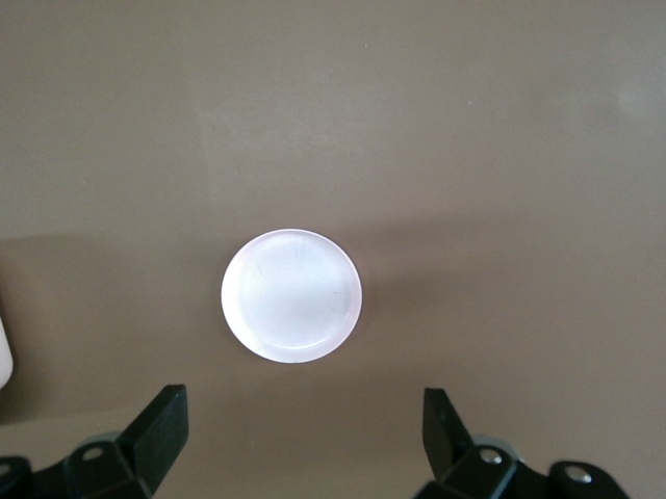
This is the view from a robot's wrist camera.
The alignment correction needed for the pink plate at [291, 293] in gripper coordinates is 45 millimetres to the left and 43 millimetres down.
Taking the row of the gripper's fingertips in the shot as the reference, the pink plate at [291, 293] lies above it.
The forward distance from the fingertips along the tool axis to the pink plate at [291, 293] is 384 millimetres.
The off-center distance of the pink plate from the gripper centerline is 45 millimetres to the left.
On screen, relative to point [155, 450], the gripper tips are higher.
